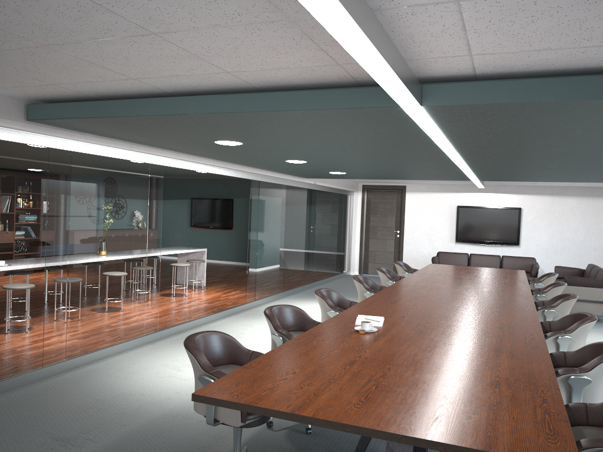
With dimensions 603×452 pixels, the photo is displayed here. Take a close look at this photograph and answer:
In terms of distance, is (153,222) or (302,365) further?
(153,222)

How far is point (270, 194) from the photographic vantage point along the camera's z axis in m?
8.10

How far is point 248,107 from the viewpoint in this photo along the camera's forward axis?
3174 mm

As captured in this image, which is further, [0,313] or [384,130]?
[0,313]

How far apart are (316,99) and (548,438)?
205cm

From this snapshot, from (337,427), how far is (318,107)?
1813 millimetres

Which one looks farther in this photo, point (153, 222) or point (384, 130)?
point (153, 222)

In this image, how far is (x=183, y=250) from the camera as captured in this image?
8983 millimetres

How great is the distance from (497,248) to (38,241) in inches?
376

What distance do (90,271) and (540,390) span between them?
381 centimetres

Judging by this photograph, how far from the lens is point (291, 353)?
2.71 m

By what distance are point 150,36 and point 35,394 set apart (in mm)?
2949

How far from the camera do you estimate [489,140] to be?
393cm

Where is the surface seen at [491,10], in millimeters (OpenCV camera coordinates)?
(681, -774, 1874)

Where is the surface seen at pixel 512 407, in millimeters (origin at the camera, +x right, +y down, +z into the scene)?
(828, 714, 2053)

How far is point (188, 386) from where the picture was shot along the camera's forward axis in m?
4.21

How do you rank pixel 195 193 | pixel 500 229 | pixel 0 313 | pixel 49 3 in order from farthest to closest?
pixel 195 193
pixel 500 229
pixel 0 313
pixel 49 3

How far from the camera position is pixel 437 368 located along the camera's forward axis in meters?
2.54

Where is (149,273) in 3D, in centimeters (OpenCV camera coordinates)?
(-159, 50, 547)

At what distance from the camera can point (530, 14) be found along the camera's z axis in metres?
1.90

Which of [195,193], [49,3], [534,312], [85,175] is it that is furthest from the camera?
[195,193]

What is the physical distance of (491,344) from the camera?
3088 mm

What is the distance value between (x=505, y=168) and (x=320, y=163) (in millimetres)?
2128
